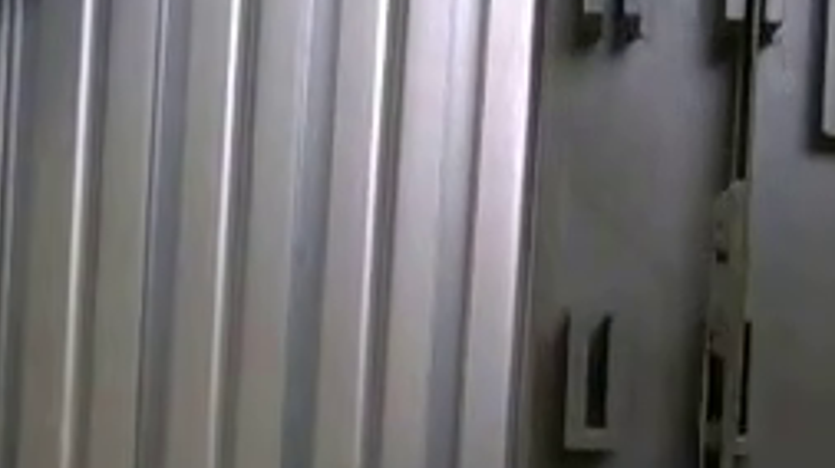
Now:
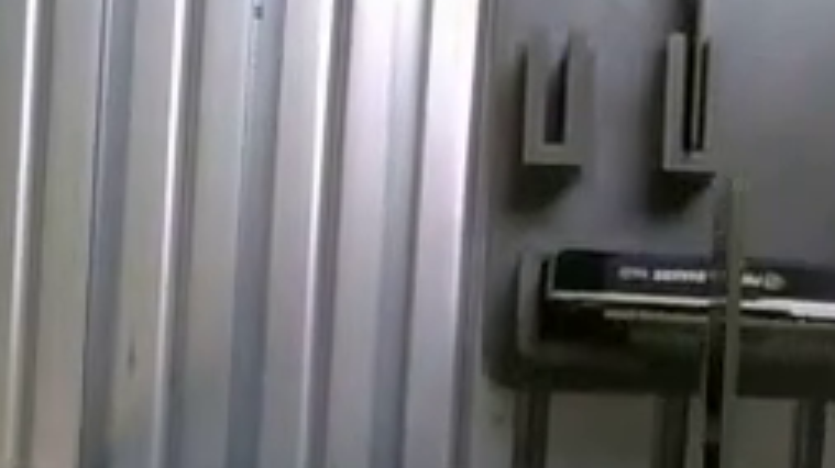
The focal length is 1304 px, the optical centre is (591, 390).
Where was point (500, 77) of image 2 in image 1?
[540, 342]
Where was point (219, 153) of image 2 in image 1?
[260, 419]
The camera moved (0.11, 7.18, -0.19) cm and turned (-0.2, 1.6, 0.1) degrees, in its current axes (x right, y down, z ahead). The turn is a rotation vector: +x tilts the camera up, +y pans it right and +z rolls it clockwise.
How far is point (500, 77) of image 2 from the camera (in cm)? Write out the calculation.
Same point in image 1: (540, 342)
Lens distortion: small
Without the rotation = (540, 342) rotated by (0.2, -1.6, -0.1) degrees = (503, 337)
Disparity in y = 337 - 77 = 260 px
Pixels from centre = 337 - 390 = -53 px
Depth = (focal length * move down - pixels from centre * move ahead) / disparity = (1304 * 7.18 - (-53) * (-0.19)) / 260 = (9362.72 - 10.07) / 260 = 9352.65 / 260 = 36.0 cm
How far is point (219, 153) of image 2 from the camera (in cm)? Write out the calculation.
Same point in image 1: (260, 419)
Lens distortion: small
Without the rotation = (260, 419) rotated by (0.2, -1.6, -0.1) degrees = (221, 415)
Disparity in y = 415 - 153 = 262 px
Pixels from centre = 415 - 390 = 25 px
Depth = (focal length * move down - pixels from centre * move ahead) / disparity = (1304 * 7.18 - 25 * (-0.19)) / 262 = (9362.72 - (-4.75)) / 262 = 9367.47 / 262 = 35.8 cm
